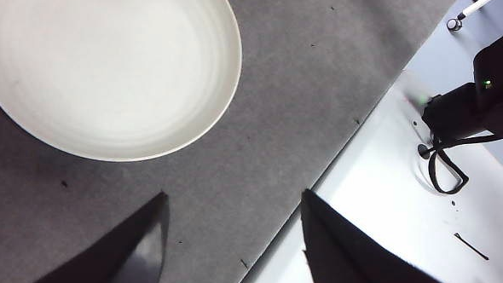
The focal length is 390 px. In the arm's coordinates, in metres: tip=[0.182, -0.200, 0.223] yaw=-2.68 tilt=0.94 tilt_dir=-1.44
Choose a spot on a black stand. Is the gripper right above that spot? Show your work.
Black stand: at (460, 113)
Going straight down, the gripper lands at: (129, 273)
Offset right in the picture ≈ 0.365 m
Offset up in the picture ≈ 0.189 m
Picture right, in the arm's axes = (cos(yaw), sin(yaw)) = (cos(-2.68), sin(-2.68)) = (-0.895, -0.445)
Picture up, in the arm's axes = (-sin(yaw), cos(yaw)) = (0.445, -0.895)
Move = offset right * picture right + offset up * picture up = 0.365 * (-0.895, -0.445) + 0.189 * (0.445, -0.895) = (-0.243, -0.332) m
New position = tip + move = (0.182, -0.200) + (-0.243, -0.332) = (-0.061, -0.532) m
Length of the move = sqrt((-0.243)^2 + (-0.332)^2) = 0.411 m
Lined up (within 0.02 m)? 0.411 >= 0.02, so no
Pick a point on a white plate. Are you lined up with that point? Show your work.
White plate: at (103, 42)
Going straight down, the gripper lands at: (129, 273)
Offset right in the picture ≈ -0.049 m
Offset up in the picture ≈ 0.182 m
Picture right, in the arm's axes = (cos(yaw), sin(yaw)) = (cos(-2.68), sin(-2.68)) = (-0.895, -0.445)
Picture up, in the arm's axes = (-sin(yaw), cos(yaw)) = (0.445, -0.895)
Move = offset right * picture right + offset up * picture up = -0.049 * (-0.895, -0.445) + 0.182 * (0.445, -0.895) = (0.125, -0.141) m
New position = tip + move = (0.182, -0.200) + (0.125, -0.141) = (0.307, -0.341) m
Length of the move = sqrt(0.125^2 + (-0.141)^2) = 0.188 m
Lined up (within 0.02 m)? 0.188 >= 0.02, so no
